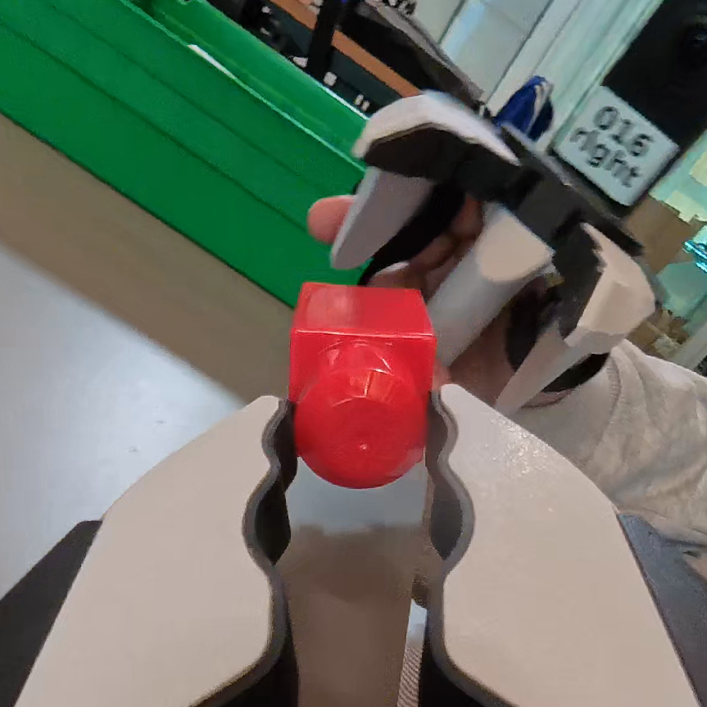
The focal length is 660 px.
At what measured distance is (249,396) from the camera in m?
0.335

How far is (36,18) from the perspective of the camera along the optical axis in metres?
0.420

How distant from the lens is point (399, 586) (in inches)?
10.80

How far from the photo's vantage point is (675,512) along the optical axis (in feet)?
1.208

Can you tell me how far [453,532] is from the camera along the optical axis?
9.4 cm

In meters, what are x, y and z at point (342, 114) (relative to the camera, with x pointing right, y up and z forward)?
(-0.008, 0.194, 0.595)

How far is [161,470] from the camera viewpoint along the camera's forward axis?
0.335ft

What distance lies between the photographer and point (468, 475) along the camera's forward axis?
3.91 inches

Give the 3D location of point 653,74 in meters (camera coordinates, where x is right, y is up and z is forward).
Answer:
(0.111, 0.100, 0.260)

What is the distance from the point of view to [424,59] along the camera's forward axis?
66.71 inches

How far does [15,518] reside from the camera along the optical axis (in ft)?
0.670
